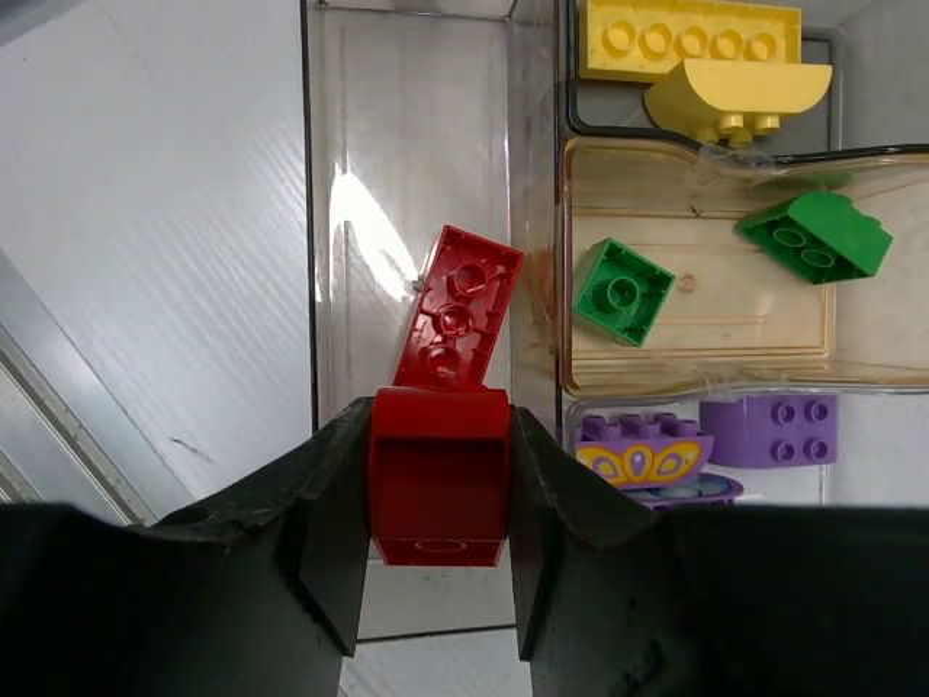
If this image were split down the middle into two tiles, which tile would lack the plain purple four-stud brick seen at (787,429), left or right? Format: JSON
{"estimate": "left"}
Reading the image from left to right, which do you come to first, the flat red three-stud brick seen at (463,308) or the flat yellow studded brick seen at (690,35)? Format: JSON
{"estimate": "the flat red three-stud brick"}
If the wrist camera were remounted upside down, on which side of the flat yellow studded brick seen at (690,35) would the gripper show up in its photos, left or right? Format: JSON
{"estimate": "right"}
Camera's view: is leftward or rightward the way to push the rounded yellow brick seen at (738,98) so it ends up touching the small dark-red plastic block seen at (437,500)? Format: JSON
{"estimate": "leftward"}
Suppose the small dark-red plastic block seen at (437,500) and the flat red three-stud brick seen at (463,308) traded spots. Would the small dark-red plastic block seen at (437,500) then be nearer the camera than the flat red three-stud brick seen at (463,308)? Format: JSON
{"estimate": "no"}
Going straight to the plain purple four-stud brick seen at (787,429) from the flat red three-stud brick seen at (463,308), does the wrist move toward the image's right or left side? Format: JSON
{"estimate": "right"}
